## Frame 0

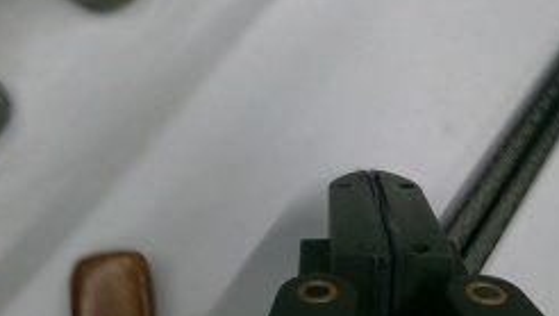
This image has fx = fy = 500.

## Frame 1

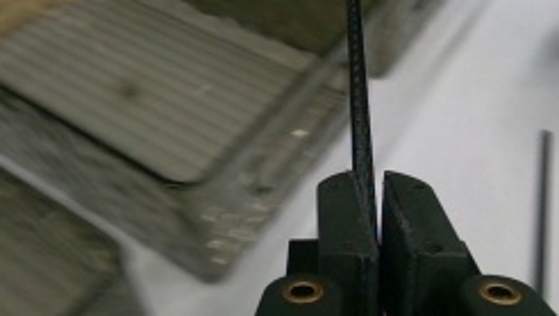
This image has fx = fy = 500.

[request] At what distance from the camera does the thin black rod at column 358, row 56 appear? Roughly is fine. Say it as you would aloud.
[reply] Fifteen centimetres
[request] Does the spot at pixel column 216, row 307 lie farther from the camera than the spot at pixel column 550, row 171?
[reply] No
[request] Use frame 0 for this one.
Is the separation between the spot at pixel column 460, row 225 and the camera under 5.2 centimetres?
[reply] No
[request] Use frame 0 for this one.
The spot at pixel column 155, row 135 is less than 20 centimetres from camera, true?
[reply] Yes
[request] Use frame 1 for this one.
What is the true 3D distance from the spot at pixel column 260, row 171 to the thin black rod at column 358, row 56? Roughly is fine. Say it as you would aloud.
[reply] Ten centimetres
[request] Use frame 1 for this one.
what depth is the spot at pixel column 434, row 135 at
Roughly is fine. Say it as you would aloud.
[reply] Twenty-nine centimetres
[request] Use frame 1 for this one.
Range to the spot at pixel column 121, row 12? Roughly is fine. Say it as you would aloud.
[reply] Thirty-seven centimetres
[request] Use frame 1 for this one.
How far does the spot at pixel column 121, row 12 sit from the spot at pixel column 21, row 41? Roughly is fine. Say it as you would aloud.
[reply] Seven centimetres
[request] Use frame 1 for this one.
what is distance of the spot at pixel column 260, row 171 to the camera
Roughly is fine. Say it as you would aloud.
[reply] Twenty-three centimetres
